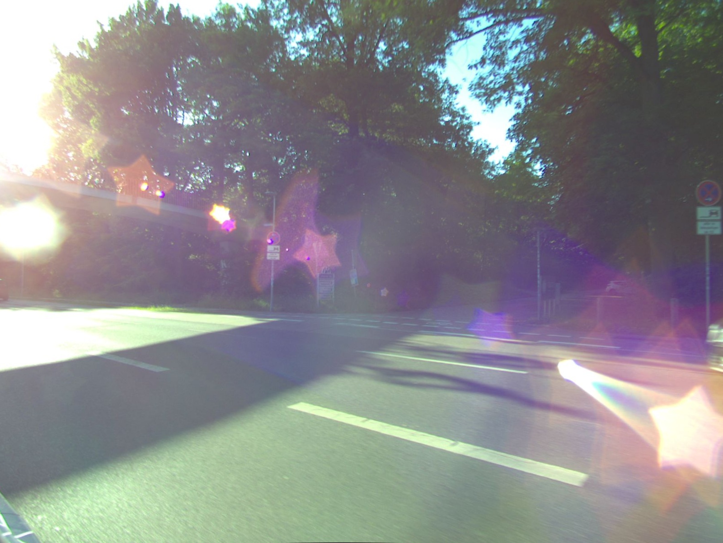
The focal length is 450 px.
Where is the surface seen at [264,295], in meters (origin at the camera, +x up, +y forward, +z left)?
(-1.35, 25.69, 5.59)

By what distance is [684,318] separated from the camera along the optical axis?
44.9 feet

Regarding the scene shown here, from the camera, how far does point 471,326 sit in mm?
13341

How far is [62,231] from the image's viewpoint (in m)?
42.2

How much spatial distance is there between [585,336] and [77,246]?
39.9m

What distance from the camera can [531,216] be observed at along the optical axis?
168ft

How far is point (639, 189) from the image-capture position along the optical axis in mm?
13291

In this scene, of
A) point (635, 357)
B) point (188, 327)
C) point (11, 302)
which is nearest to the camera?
point (635, 357)

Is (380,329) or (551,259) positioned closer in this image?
(380,329)

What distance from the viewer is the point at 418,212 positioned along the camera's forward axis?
106ft

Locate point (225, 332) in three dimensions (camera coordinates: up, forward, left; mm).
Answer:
(-1550, 11638, 3548)

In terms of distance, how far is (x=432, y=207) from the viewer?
117 ft

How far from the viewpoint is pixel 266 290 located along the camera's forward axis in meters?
25.7

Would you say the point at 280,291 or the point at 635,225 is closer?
the point at 635,225

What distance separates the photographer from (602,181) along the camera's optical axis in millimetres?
15588

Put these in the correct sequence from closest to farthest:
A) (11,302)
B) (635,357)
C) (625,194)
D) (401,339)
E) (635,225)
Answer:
(635,357)
(401,339)
(625,194)
(635,225)
(11,302)

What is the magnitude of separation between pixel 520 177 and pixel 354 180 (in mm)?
39979

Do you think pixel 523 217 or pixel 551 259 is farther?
pixel 551 259

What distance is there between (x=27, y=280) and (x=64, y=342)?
5047 centimetres

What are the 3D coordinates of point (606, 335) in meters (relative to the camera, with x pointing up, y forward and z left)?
(-1.50, 11.07, -5.88)

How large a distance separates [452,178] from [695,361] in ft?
86.7

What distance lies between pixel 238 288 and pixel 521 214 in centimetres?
4579

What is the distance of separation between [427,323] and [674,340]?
6177 millimetres
